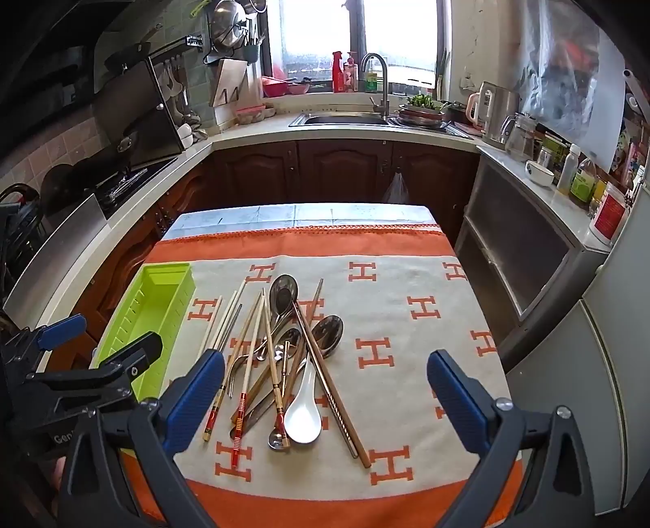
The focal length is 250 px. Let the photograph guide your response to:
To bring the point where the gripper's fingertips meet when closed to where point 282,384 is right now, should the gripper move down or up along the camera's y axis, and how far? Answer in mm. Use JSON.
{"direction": "down", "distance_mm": 90}

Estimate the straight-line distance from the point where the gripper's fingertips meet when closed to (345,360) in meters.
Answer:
0.19

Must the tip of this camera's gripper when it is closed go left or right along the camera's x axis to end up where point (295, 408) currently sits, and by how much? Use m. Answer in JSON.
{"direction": "left", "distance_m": 0.036}

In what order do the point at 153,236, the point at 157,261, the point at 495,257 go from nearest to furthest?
1. the point at 157,261
2. the point at 153,236
3. the point at 495,257

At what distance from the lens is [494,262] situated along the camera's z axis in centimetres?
73.3

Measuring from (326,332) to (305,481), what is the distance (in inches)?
7.37

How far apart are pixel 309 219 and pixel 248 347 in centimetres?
32.3

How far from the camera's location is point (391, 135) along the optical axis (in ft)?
2.61

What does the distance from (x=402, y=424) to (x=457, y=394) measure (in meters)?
0.21

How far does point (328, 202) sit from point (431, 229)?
594 mm

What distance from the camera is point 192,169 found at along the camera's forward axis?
73.3cm

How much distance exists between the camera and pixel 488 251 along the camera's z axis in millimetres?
775

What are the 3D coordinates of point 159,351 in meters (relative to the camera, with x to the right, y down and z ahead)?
(-0.112, 0.048, 0.135)

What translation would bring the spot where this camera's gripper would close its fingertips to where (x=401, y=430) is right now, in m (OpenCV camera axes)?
(0.085, 0.136, 0.109)

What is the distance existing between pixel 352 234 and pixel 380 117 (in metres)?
0.98

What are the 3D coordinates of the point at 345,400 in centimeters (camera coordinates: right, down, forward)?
(2.4, 14.3, 26.9)

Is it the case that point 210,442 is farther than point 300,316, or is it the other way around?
point 300,316

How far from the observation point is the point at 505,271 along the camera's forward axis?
68.6cm

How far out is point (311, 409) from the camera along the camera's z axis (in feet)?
0.85

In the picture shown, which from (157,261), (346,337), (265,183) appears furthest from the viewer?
(265,183)

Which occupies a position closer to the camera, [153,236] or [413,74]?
[153,236]

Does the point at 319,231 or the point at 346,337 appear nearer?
the point at 346,337

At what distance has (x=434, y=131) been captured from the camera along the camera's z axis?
2.718ft

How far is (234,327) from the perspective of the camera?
0.35 meters

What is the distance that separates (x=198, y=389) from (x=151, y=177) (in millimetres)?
801

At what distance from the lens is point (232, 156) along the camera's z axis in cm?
87.0

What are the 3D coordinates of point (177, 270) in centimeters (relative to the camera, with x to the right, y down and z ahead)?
(-26.3, -1.7, 38.5)
